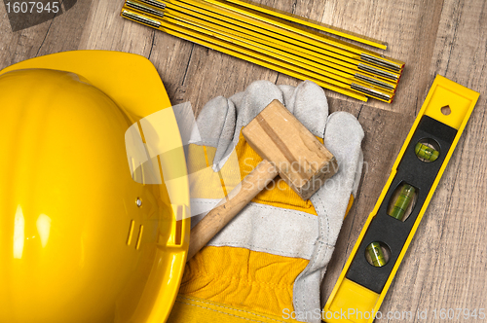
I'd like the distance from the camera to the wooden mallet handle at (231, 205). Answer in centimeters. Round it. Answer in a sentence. From the viewpoint of this photo, the wooden mallet handle at (231, 205) is 33 centimeters away.
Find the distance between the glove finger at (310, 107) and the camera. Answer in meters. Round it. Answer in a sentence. In camera coordinates, the glove finger at (310, 107) has a depth of 0.36 meters.
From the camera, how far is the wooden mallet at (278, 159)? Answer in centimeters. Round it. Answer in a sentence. Measured from the camera, the wooden mallet at (278, 159) is 33 centimeters away.
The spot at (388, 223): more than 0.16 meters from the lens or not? yes
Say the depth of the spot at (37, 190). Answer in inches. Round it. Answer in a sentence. The spot at (37, 190) has a depth from the camera of 10 inches.
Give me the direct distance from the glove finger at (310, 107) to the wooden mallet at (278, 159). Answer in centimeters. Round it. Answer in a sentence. In the real scene, the glove finger at (310, 107) and the wooden mallet at (278, 159) are separated by 6 centimeters, point to point.
